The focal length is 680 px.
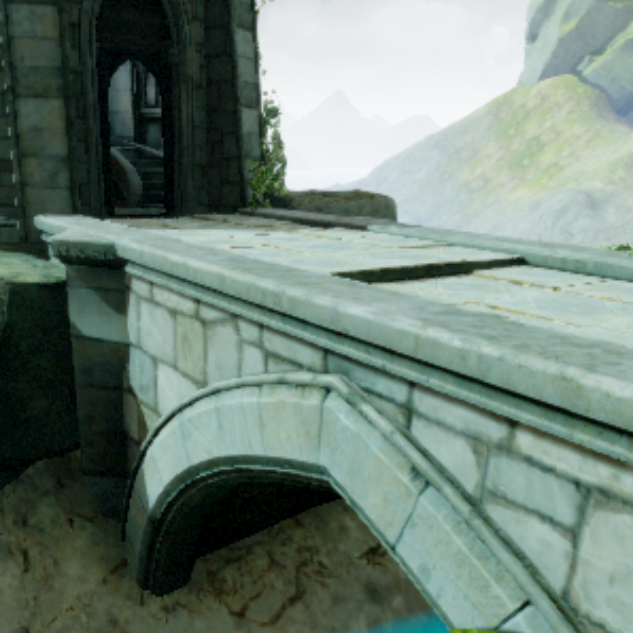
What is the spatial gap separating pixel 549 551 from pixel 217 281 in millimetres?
3339

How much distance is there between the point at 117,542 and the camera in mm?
8653

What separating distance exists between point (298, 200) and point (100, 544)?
650 cm

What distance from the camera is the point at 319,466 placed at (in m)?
4.78

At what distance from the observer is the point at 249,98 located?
12.4m

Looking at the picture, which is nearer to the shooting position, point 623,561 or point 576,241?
point 623,561

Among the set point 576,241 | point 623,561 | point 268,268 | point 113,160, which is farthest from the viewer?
point 576,241

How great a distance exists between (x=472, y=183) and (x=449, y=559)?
60.2 m

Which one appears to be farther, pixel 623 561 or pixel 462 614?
pixel 462 614

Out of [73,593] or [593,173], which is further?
[593,173]

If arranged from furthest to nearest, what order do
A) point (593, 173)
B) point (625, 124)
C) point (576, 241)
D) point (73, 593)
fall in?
point (625, 124) → point (593, 173) → point (576, 241) → point (73, 593)

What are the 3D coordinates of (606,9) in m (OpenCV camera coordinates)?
(24.23, -25.47, 66.99)

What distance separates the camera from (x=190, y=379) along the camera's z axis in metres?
6.59

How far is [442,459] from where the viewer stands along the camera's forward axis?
3.97 meters

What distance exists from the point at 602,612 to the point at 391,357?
175 cm

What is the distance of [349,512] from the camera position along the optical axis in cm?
1001

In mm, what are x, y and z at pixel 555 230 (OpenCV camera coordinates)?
(14319, -4827, 45217)

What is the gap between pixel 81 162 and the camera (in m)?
10.9

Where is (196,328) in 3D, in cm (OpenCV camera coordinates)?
(-114, 13, 634)

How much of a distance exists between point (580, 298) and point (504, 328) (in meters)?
2.34

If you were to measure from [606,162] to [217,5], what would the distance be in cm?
4404

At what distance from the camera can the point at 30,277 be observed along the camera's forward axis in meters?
8.32

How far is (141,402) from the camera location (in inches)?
304
